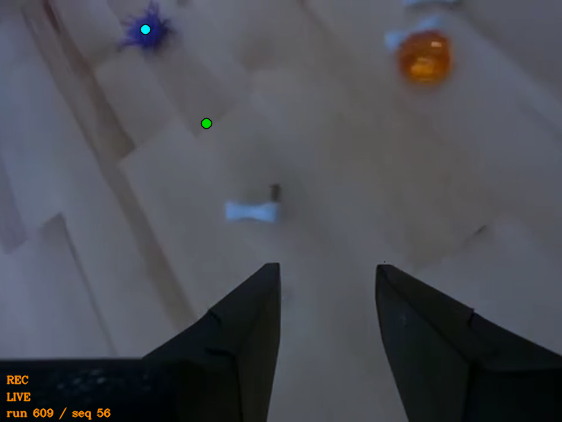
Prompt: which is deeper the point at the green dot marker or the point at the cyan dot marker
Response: the point at the cyan dot marker

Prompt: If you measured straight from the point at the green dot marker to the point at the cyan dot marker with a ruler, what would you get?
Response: 0.083 m

